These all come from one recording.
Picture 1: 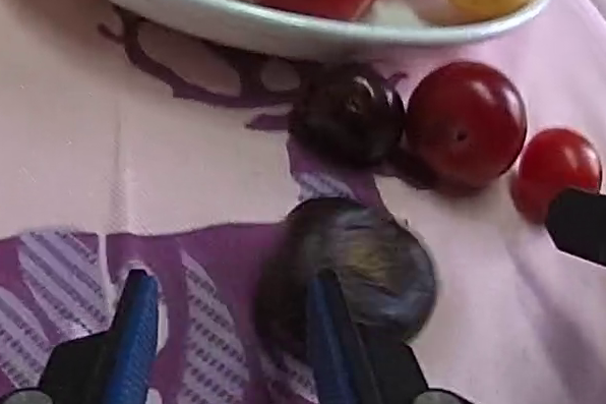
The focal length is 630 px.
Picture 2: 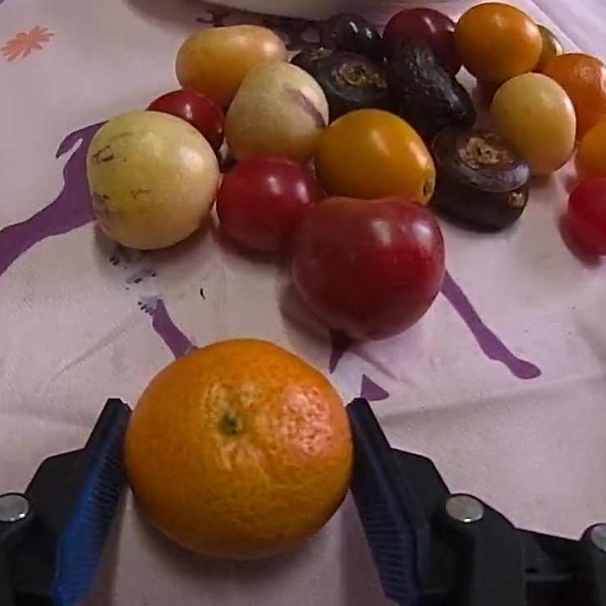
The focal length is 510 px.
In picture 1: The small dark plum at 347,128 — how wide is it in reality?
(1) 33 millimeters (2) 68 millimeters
(1) 33 millimeters
